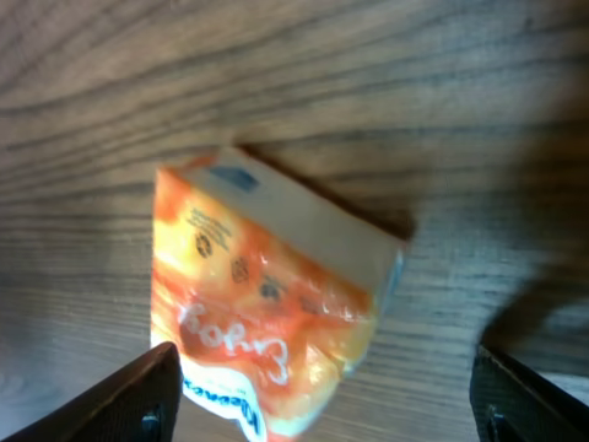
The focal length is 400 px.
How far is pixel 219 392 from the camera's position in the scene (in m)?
0.10

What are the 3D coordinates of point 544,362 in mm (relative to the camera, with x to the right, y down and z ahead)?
(57, 32, 86)

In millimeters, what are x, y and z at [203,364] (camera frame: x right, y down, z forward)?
(-23, 36, 102)

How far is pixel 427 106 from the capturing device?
7.5 centimetres

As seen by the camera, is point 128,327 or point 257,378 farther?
point 128,327

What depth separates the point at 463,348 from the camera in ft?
0.31

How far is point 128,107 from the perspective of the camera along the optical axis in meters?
0.12

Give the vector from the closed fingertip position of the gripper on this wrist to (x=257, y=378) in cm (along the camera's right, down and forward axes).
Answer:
(-1.6, 0.3, 0.1)

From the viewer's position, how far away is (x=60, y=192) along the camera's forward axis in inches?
6.14

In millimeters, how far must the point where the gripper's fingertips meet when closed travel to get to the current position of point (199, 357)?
31

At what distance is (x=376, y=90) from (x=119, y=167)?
90 mm

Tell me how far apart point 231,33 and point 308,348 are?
0.232 feet

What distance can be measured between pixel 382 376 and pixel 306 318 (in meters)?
0.05

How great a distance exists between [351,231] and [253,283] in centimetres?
2.5

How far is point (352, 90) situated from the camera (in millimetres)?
81

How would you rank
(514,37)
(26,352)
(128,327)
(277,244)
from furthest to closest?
(26,352) > (128,327) > (277,244) > (514,37)

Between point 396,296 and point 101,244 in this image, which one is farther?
point 101,244

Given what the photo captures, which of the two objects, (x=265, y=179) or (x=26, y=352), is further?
(x=26, y=352)

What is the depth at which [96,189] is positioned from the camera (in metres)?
0.14

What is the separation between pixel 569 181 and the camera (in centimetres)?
6.8

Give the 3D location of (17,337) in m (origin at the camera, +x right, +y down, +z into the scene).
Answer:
(-0.174, 0.073, 0.263)

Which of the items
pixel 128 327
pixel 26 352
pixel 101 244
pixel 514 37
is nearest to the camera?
pixel 514 37

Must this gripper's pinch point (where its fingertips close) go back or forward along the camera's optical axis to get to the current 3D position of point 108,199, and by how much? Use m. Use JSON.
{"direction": "forward", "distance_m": 0.048}

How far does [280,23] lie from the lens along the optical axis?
0.270 feet

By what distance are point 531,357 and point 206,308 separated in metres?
0.08

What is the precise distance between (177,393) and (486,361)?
0.234ft

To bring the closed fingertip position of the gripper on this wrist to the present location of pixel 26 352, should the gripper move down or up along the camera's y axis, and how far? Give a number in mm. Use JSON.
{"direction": "down", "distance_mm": 51}
